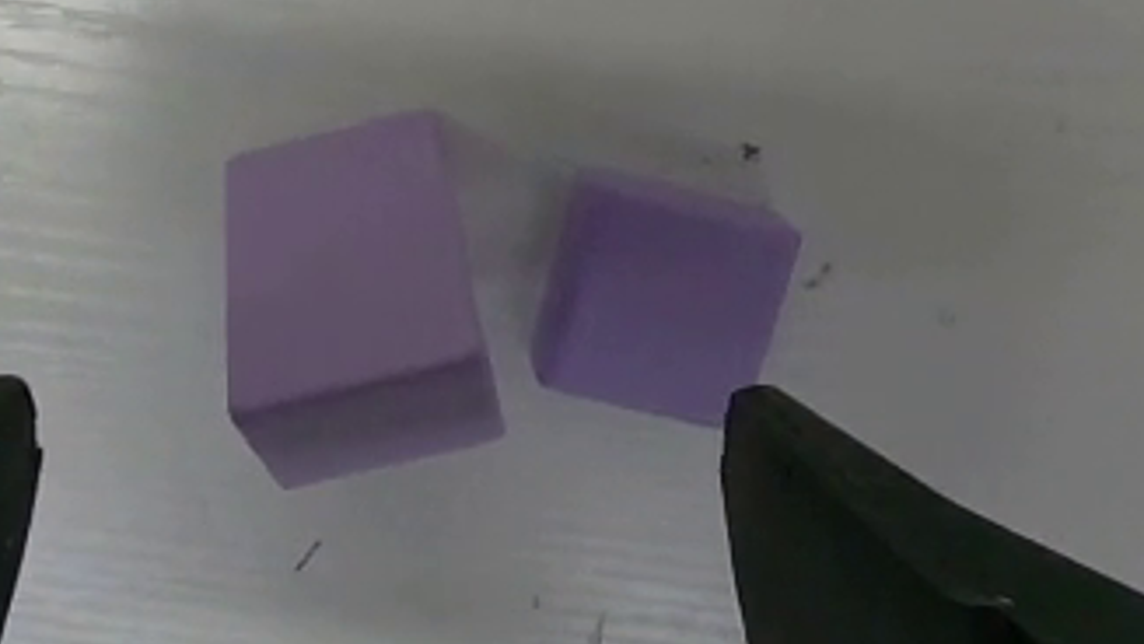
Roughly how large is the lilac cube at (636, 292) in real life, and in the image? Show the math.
True span ≈ 3.1 cm
Opposite edges: (554, 272), (774, 327)
Span in pixels = √((774 - 554)² + (327 - 272)²) = 227 px
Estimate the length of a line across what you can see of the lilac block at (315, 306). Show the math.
True span ≈ 3.0 cm
Opposite edges: (230, 324), (470, 275)
Span in pixels = √((470 - 230)² + (324 - 275)²) = 245 px
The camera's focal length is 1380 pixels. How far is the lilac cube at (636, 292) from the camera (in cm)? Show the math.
Distance from the camera = focal length × true span / span in pixels = 1380 × 3.1 / 227 = 18.8 cm
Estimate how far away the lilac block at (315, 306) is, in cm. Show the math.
Distance from the camera = focal length × true span / span in pixels = 1380 × 3.0 / 245 = 16.9 cm
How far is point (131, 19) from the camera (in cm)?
19.1
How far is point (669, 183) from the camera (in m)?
0.196
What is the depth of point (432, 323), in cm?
16.1
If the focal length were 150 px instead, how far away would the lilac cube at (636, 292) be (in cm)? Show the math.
Distance from the camera = focal length × true span / span in pixels = 150 × 3.1 / 227 = 2.0 cm
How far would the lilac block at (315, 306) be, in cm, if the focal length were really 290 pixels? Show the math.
Distance from the camera = focal length × true span / span in pixels = 290 × 3.0 / 245 = 3.6 cm
